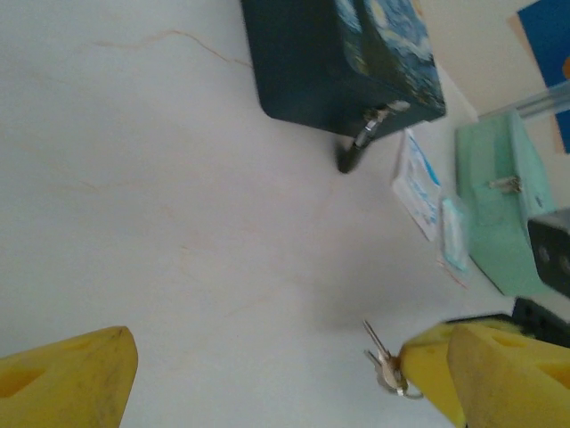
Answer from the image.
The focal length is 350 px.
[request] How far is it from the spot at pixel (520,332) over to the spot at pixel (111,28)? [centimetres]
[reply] 27.2 centimetres.
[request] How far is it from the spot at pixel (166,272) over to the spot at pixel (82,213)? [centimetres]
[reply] 4.6 centimetres.
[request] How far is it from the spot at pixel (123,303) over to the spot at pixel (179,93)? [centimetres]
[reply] 11.8 centimetres.
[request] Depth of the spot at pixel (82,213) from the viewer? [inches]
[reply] 5.8 inches.
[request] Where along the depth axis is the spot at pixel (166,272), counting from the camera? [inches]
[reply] 6.7 inches.
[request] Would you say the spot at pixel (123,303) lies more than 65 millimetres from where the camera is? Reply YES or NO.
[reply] YES.
